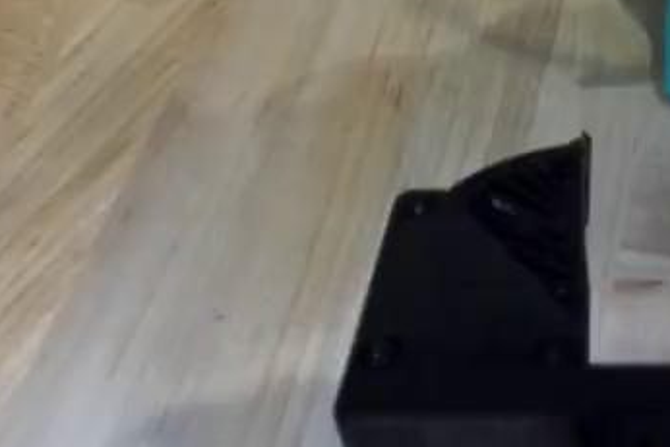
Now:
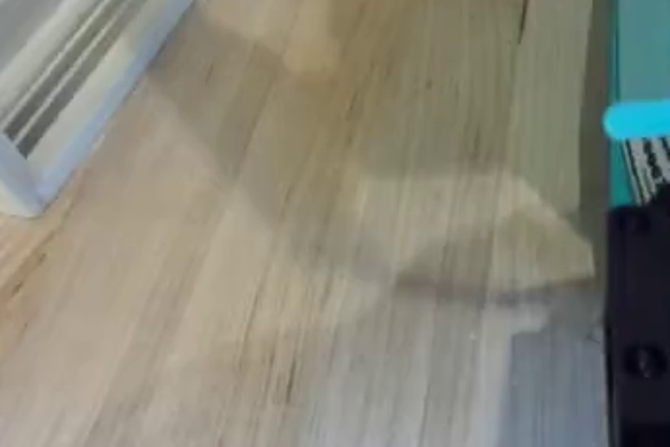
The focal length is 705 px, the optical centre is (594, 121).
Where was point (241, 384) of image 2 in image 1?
[364, 89]
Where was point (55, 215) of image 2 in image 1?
out of view
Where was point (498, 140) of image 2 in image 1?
out of view
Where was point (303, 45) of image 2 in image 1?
out of view
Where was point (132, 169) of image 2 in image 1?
out of view
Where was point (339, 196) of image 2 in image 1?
out of view
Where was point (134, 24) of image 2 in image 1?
out of view
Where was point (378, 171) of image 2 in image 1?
out of view
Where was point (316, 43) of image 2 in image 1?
out of view
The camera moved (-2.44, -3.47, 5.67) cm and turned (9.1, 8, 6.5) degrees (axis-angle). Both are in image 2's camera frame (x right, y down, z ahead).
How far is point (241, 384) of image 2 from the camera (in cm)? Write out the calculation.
Same point in image 1: (364, 89)
Lens distortion: small
Without the rotation = (364, 89) rotated by (-9.1, -8, -6.5) degrees = (251, 237)
Parallax in y = 237 − 384 = -147 px
Pixels from centre = 237 − 121 = 116 px
Depth = (focal length × move down − pixels from centre × move ahead) / parallax = (705 × (-3.47) − 116 × 5.67) / (-147) = (-2446.35 − 657.72) / (-147) = -3104.07 / (-147) = 21.1 cm
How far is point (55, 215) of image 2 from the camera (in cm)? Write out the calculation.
Same point in image 1: out of view, so can't triangulate
Depth ≈ 22.6 cm
